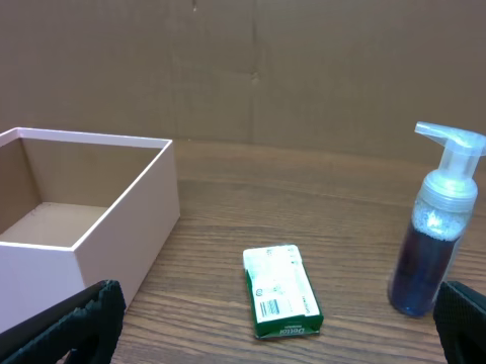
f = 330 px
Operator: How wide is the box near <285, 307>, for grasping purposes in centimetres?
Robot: 5.4 cm
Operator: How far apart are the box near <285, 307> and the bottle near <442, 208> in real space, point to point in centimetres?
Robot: 15.1 cm
